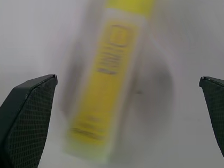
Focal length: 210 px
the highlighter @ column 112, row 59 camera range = 10.8 centimetres
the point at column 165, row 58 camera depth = 12.4 centimetres
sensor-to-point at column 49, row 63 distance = 12.5 centimetres
